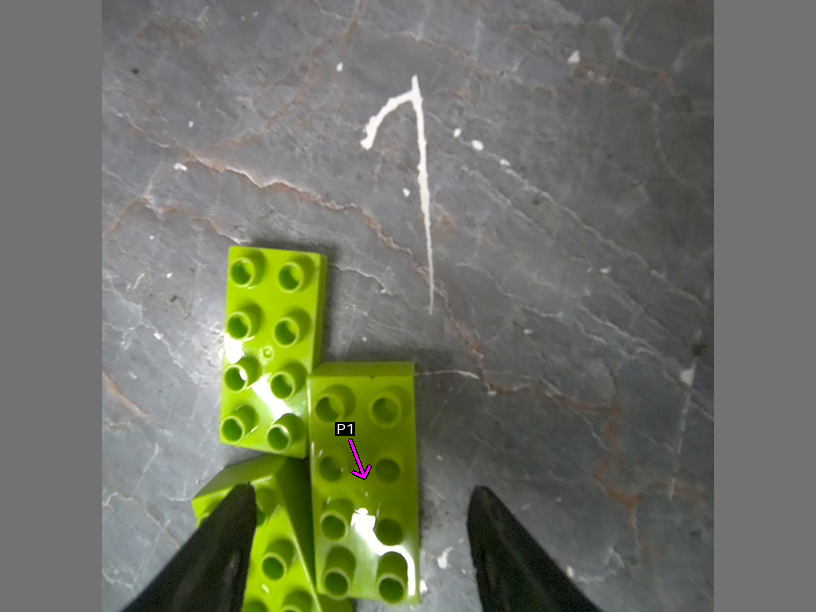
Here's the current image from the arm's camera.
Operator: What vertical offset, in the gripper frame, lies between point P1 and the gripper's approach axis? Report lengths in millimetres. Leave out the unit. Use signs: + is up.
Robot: 1
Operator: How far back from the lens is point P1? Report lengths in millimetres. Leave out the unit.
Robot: 99
